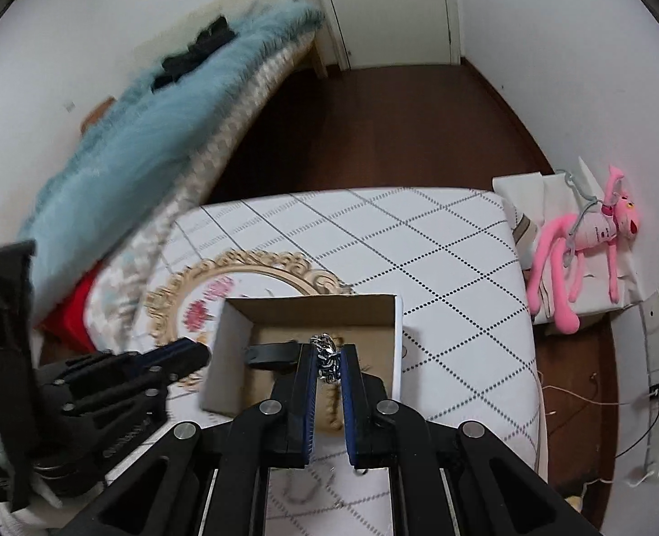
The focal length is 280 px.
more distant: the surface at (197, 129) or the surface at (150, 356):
surface at (197, 129)
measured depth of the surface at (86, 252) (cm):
38.8
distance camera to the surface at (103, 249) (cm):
42.3
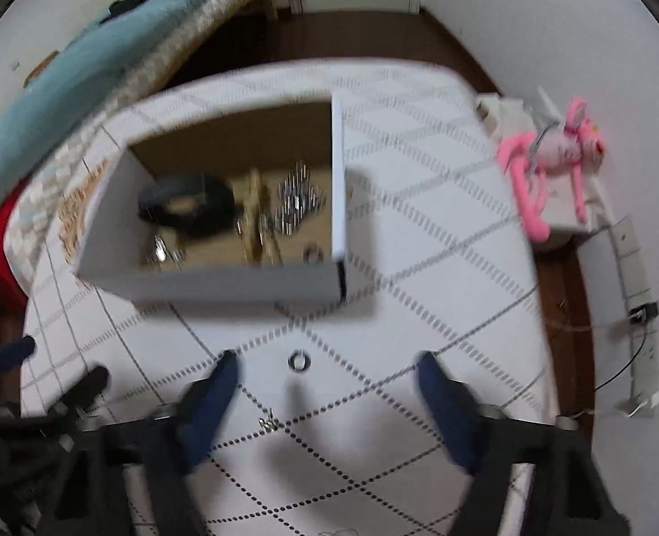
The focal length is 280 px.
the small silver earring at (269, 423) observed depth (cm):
15.7
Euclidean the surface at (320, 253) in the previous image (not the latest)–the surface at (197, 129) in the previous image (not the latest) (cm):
47.2
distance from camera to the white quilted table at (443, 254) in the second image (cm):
18.9
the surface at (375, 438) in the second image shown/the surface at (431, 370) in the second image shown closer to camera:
surface at (431, 370) in the second image shown
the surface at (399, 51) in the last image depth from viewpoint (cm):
106.7
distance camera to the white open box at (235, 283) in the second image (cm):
14.5
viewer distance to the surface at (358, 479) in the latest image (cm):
13.9
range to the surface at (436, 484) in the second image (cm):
13.2
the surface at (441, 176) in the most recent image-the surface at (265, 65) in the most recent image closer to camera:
surface at (441, 176) in the most recent image
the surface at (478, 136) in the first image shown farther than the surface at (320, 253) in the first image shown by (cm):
70.3
